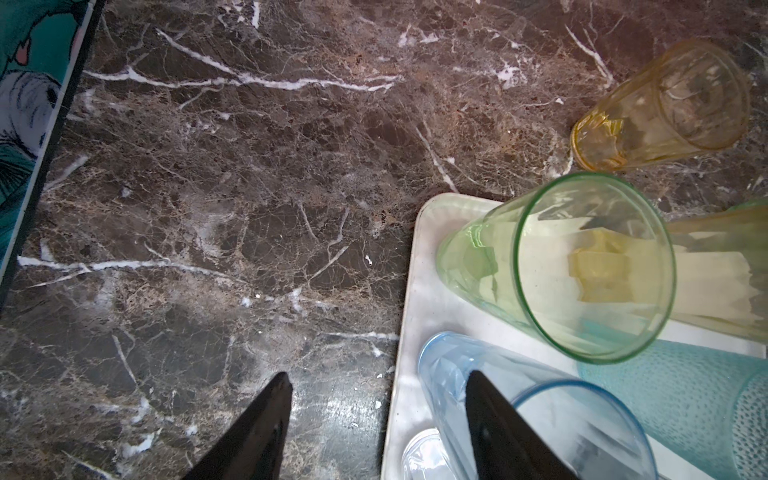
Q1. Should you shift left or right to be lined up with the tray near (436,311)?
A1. Right, that's it.

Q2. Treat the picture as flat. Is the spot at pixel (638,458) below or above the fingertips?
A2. The spot at pixel (638,458) appears below the fingertips in the picture.

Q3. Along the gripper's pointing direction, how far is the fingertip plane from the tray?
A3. Something like 0.14 m.

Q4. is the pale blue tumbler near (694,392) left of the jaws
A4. No.

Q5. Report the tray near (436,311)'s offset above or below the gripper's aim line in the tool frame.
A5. Go 0.09 m down.

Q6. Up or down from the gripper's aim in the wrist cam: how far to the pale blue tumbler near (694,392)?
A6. Target offset 0.08 m down.

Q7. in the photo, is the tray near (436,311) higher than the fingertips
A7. Yes.

